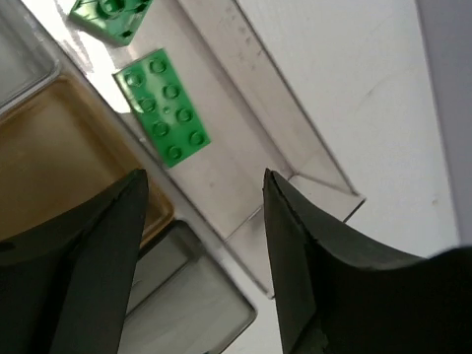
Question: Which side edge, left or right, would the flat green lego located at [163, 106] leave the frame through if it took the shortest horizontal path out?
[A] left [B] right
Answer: A

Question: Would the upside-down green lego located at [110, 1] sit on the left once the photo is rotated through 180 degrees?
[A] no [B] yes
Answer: A

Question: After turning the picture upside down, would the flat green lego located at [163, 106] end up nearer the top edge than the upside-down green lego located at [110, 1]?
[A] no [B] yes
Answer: B

